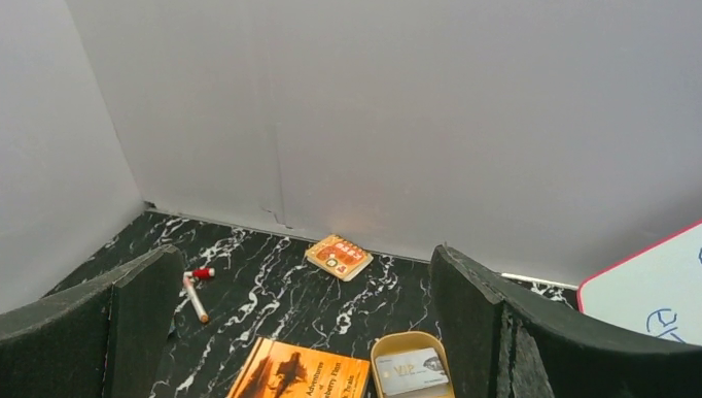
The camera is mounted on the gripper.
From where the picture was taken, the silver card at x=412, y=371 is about 23.9 inches away.
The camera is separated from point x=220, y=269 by 33.1 inches.
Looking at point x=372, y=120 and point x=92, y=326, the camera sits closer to point x=92, y=326.
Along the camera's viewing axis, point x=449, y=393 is 23.6 inches out.
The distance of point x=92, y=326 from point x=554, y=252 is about 30.9 inches.
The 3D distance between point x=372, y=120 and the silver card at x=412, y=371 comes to 15.6 inches.
